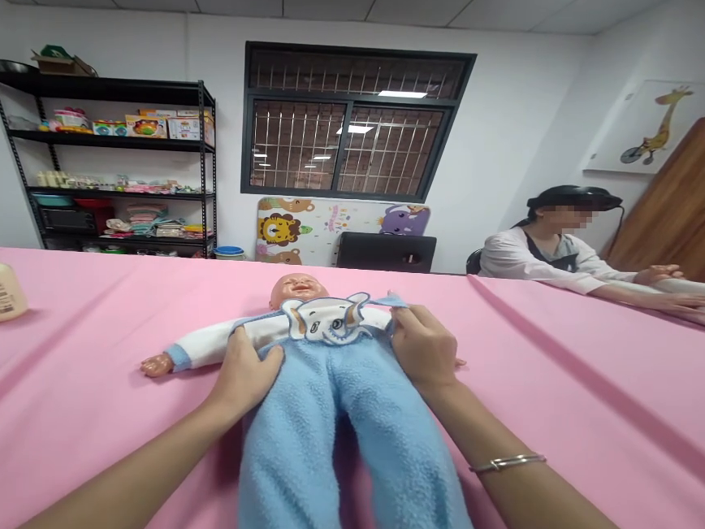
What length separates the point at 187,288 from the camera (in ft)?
1.78

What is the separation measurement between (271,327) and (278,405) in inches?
5.81

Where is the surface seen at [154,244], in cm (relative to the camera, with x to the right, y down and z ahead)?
(-177.6, -24.3, 197.1)

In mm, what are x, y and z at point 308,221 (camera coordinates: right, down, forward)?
(-399, -523, 2356)

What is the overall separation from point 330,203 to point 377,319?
216.6 centimetres

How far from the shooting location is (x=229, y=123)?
1821 mm

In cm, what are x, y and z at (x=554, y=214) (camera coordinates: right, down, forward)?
(77.5, -27.0, 135.0)

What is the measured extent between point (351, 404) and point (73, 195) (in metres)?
2.82

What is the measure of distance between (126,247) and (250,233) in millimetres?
1217

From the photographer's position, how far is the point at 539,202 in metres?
1.37

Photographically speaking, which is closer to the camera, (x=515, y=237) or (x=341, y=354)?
(x=341, y=354)

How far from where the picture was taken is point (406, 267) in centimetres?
298.3

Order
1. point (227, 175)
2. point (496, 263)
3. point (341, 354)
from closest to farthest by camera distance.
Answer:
point (341, 354), point (496, 263), point (227, 175)

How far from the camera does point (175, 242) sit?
6.503 feet

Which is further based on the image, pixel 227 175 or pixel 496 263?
pixel 227 175

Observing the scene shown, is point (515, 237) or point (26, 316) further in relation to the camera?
point (515, 237)

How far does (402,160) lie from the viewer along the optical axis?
8.914 feet

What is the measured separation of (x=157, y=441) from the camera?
0.18m

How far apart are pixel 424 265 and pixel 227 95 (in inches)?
108.63

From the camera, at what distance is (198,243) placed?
1.98m

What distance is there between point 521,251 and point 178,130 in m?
2.18

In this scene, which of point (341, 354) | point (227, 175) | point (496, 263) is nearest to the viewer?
point (341, 354)

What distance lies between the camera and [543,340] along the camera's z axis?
23.86 inches
